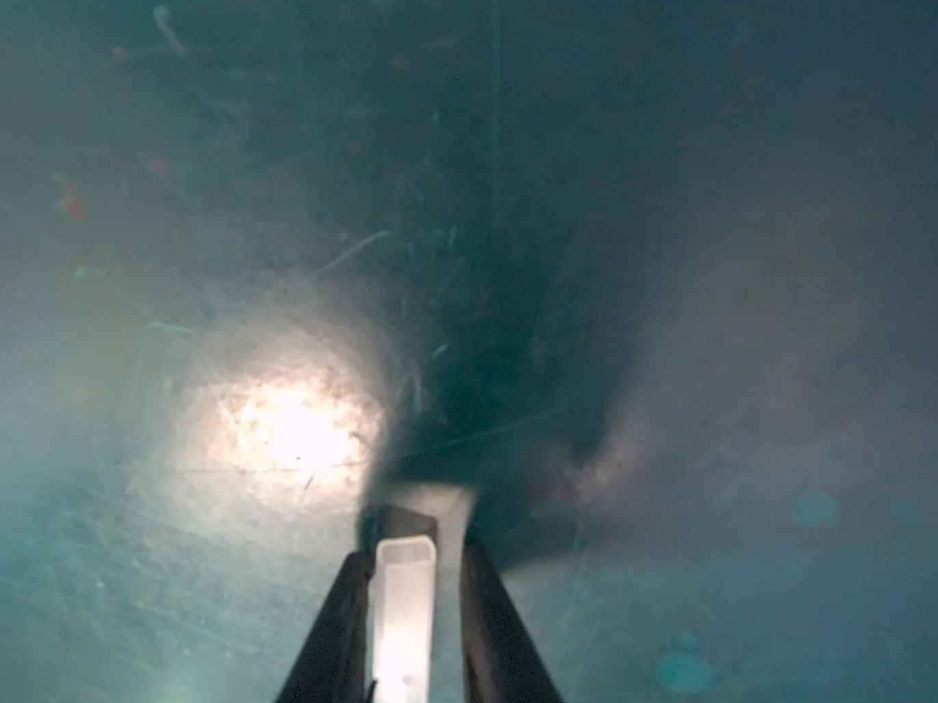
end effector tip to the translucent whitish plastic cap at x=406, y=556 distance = 1.0 cm
